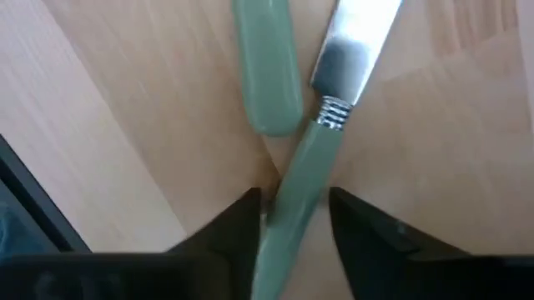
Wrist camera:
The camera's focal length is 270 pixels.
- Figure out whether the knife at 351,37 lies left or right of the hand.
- right
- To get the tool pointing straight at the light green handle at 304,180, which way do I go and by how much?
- right: 0.1 centimeters, then up: 1.6 centimeters
